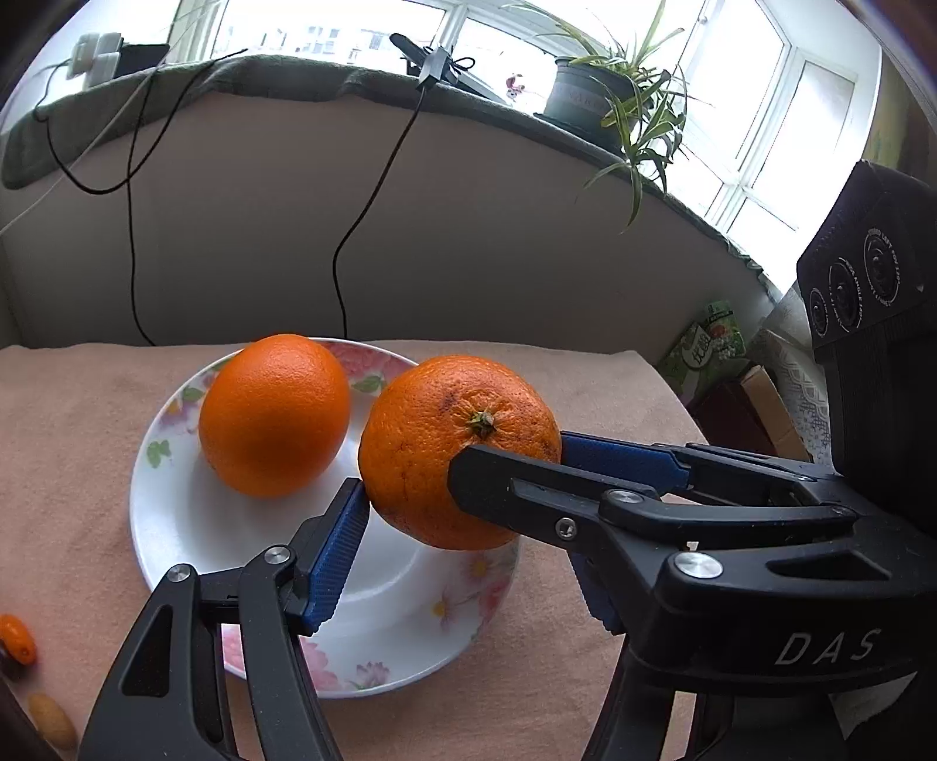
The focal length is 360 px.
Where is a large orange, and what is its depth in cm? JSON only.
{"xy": [444, 405], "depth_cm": 10.7}
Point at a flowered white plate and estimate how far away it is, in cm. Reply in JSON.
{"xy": [414, 603], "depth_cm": 12.9}
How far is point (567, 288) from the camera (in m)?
0.473
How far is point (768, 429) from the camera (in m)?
0.523
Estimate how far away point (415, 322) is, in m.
0.425
